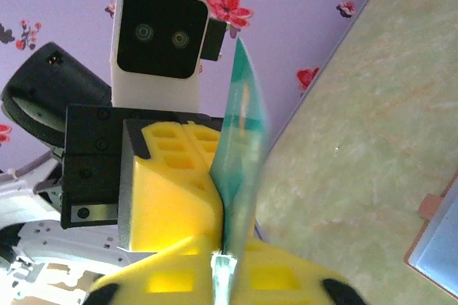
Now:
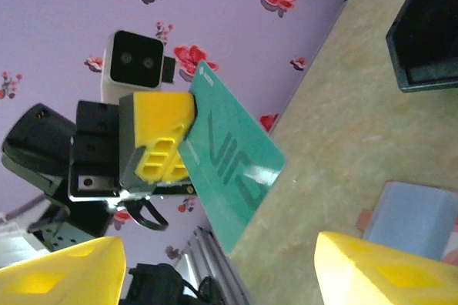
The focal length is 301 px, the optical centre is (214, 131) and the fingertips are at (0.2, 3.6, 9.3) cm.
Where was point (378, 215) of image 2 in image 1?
[449, 205]
